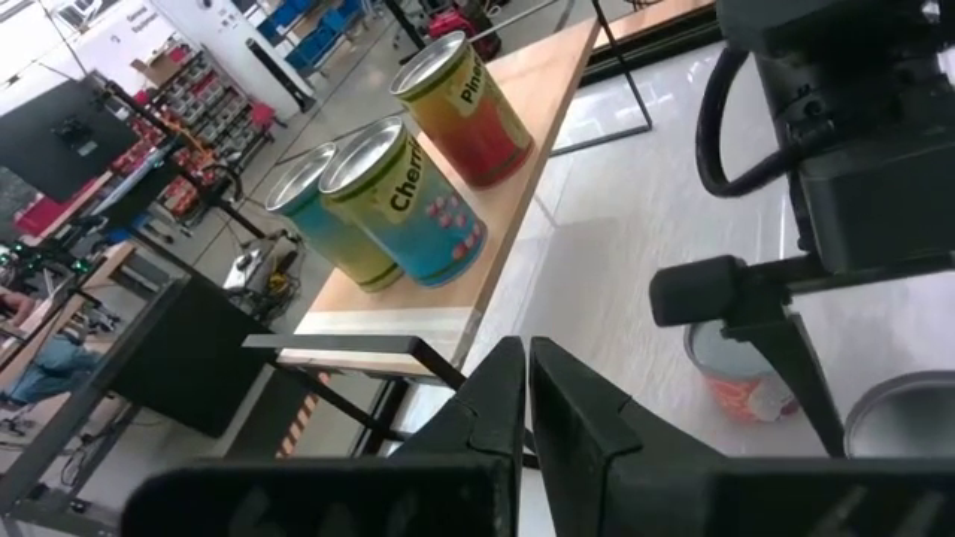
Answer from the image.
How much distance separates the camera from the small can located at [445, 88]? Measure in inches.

12.8 in.

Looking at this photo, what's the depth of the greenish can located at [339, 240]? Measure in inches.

13.7 in.

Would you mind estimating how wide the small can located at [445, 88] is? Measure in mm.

61 mm.

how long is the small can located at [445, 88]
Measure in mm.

111 mm.

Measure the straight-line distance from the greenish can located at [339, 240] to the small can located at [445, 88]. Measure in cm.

13.0 cm.

